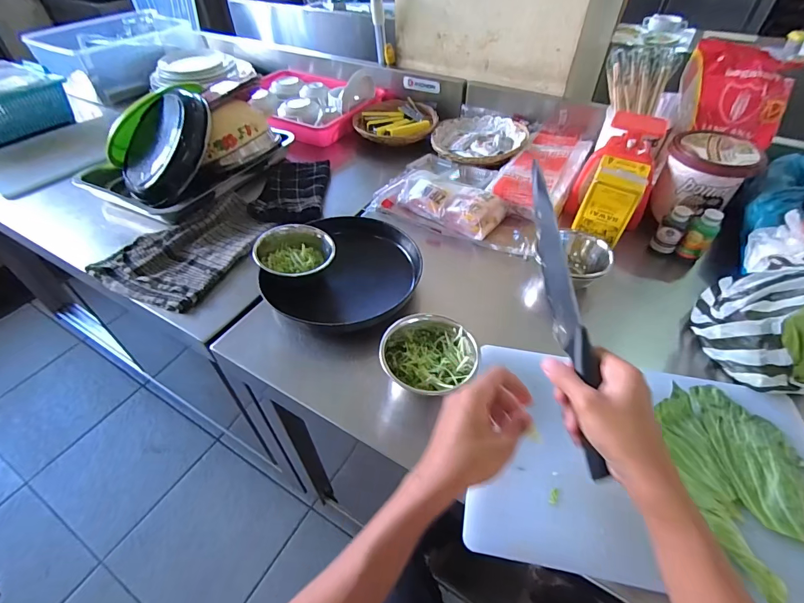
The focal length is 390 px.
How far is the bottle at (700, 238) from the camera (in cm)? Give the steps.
Edge pixels: (715, 208), (686, 259)
Actual span across the line of sight ≈ 8.8 cm
Span in pixels = sqrt((715 - 686)^2 + (259 - 208)^2) = 59 px
Distance = focal length * actual span / span in pixels = 390 * 8.8 / 59 = 58.2 cm
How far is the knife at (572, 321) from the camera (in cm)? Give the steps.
Edge pixels: (533, 160), (609, 476)
Actual span across the line of sight ≈ 30.7 cm
Span in pixels = sqrt((609 - 533)^2 + (476 - 160)^2) = 325 px
Distance = focal length * actual span / span in pixels = 390 * 30.7 / 325 = 36.8 cm
